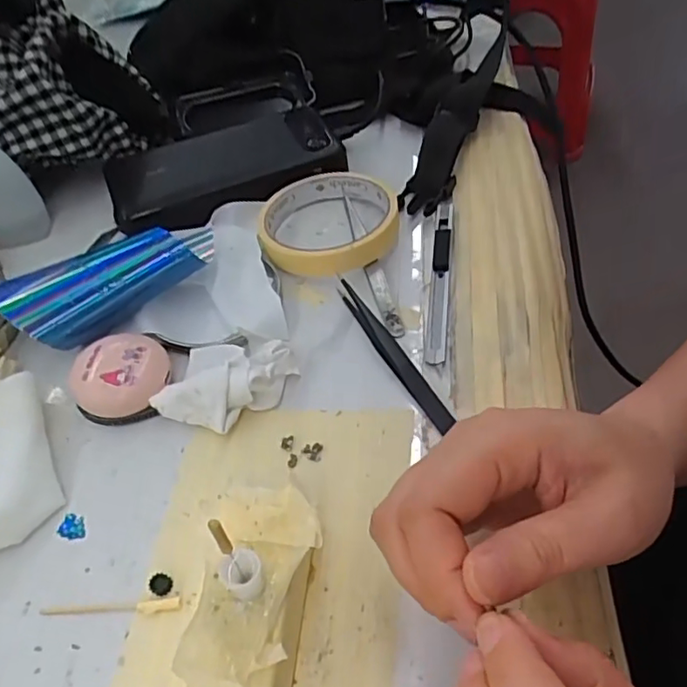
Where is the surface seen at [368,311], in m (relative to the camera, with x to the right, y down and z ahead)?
(0.014, -0.017, 0.326)

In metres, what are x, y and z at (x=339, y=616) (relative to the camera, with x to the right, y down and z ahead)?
(-0.002, 0.113, 0.233)

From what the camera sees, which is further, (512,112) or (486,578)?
(512,112)

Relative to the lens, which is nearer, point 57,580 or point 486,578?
point 486,578

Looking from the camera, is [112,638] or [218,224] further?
[218,224]

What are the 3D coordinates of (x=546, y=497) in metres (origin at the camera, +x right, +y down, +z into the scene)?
(0.069, 0.052, 0.191)

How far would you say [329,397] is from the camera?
0.31 meters

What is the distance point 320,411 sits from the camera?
11.92 inches

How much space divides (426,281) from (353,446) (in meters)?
0.12

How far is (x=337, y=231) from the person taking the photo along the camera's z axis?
404mm

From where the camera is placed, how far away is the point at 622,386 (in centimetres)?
46.7

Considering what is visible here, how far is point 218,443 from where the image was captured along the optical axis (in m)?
0.29

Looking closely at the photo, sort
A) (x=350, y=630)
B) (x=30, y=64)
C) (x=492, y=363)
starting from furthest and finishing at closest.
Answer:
1. (x=30, y=64)
2. (x=492, y=363)
3. (x=350, y=630)

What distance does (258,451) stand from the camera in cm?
28.8

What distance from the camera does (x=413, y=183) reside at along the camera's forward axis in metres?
0.41

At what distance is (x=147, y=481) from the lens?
28.6 cm

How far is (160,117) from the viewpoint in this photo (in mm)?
466

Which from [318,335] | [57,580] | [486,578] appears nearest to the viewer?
[486,578]

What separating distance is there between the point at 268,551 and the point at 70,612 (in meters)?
0.10

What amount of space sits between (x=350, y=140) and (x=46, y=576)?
0.34 meters

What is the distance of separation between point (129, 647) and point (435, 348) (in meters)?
0.20

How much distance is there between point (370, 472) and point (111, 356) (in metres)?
0.15

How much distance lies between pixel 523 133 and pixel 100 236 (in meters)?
0.32
